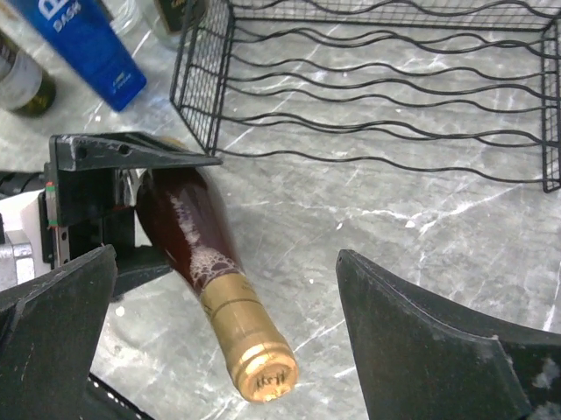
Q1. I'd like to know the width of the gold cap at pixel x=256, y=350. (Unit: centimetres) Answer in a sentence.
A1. The gold cap at pixel x=256, y=350 is approximately 2.6 centimetres in width.

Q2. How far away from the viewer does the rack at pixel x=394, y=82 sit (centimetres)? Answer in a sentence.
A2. The rack at pixel x=394, y=82 sits 44.7 centimetres from the camera.

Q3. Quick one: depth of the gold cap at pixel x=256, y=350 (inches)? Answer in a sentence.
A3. Along the camera's viewing axis, the gold cap at pixel x=256, y=350 is 6.3 inches out.

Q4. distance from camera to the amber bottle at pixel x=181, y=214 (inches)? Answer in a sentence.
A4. The camera is separated from the amber bottle at pixel x=181, y=214 by 10.4 inches.

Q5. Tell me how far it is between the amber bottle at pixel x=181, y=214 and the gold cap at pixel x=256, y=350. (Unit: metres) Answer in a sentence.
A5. Measured in 3D, the distance from the amber bottle at pixel x=181, y=214 to the gold cap at pixel x=256, y=350 is 0.127 metres.

